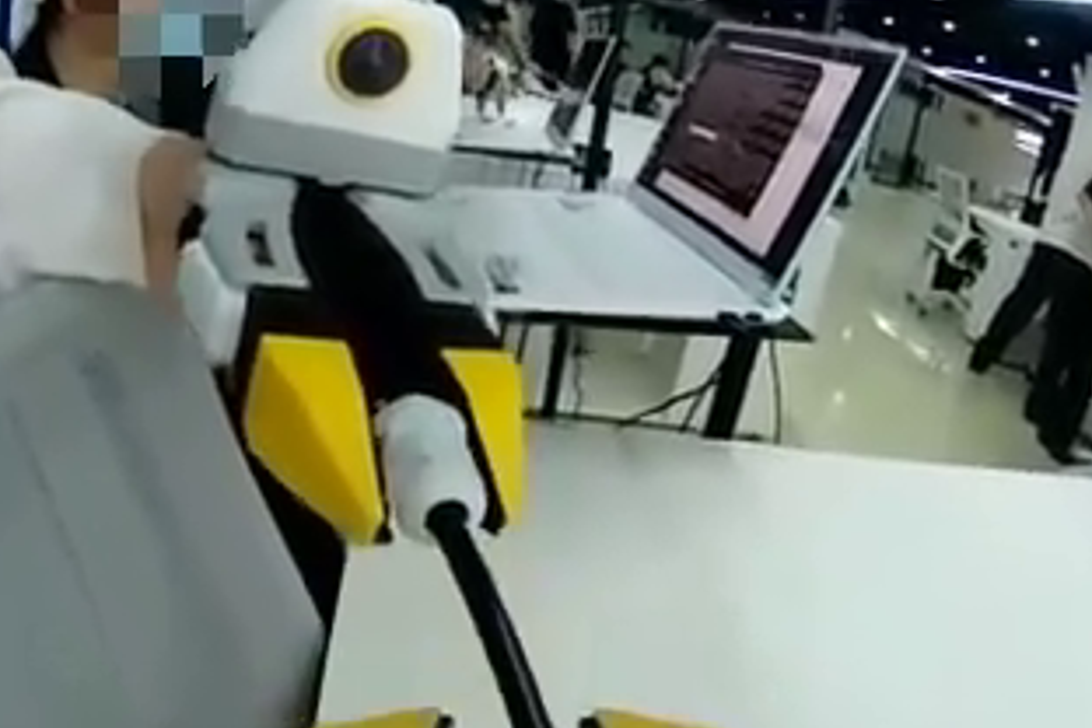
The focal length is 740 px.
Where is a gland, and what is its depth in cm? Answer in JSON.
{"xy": [432, 453], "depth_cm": 14.9}
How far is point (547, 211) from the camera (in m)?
0.762
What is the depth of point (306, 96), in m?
0.202
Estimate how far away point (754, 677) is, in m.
0.425
